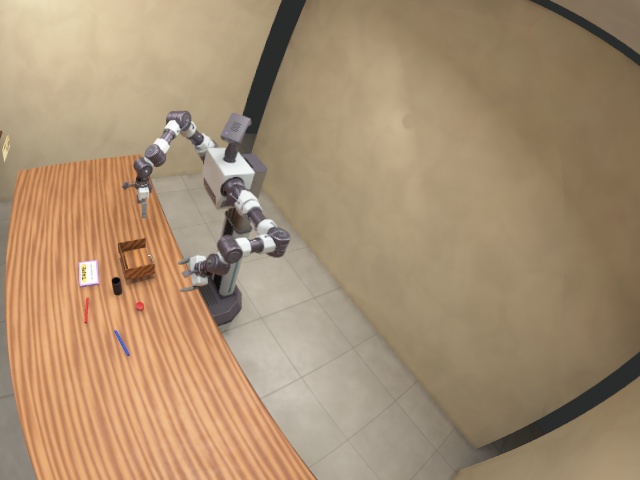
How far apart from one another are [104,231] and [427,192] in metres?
2.214

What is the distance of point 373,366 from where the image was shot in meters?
2.552

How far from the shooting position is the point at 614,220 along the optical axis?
1.261m

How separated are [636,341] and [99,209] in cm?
353.0

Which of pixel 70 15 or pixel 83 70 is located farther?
pixel 83 70

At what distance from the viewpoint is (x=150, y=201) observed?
1.859 meters

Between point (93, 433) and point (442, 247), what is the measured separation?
7.832 feet

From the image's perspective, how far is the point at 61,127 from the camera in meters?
2.101

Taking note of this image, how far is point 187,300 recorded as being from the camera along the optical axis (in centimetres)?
146.9

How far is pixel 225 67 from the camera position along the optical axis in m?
2.822

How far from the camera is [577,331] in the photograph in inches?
59.21

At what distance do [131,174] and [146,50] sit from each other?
1.286 meters

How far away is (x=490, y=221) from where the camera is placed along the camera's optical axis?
1.908 m

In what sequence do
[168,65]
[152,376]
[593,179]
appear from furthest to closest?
[168,65] → [593,179] → [152,376]

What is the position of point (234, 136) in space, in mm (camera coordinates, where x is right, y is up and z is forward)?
(-393, 475, 1344)

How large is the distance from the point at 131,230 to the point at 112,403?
40.49 inches

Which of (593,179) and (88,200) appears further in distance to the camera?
(88,200)

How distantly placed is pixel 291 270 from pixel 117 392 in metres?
2.159

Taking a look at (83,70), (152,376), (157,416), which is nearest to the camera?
(157,416)

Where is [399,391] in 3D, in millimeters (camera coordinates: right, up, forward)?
(692, -1318, 2438)

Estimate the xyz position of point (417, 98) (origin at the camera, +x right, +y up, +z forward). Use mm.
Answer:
(740, 1074, 2124)

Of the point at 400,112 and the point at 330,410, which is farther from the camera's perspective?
the point at 400,112

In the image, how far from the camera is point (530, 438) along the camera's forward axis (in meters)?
2.399
